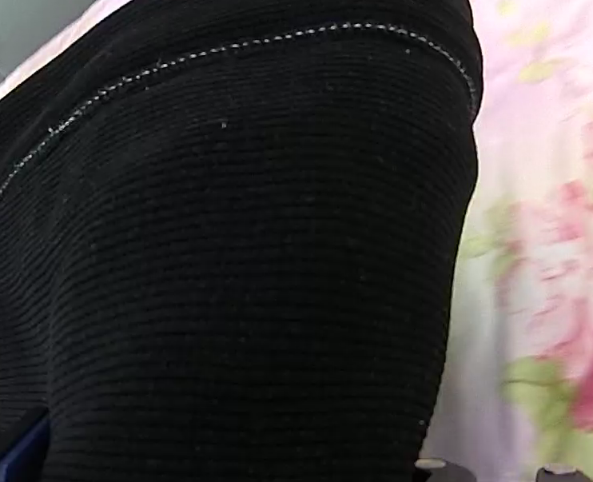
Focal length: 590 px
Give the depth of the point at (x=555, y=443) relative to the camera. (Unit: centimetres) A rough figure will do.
roughly 27 centimetres
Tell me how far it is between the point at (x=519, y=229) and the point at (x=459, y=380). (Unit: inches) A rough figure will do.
roughly 4 inches
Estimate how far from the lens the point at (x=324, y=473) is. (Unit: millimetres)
roughly 91 millimetres
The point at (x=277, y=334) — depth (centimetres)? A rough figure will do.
roughly 10 centimetres
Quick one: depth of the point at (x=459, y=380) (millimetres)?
roughly 329 millimetres
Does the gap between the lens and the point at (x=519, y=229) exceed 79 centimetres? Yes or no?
no
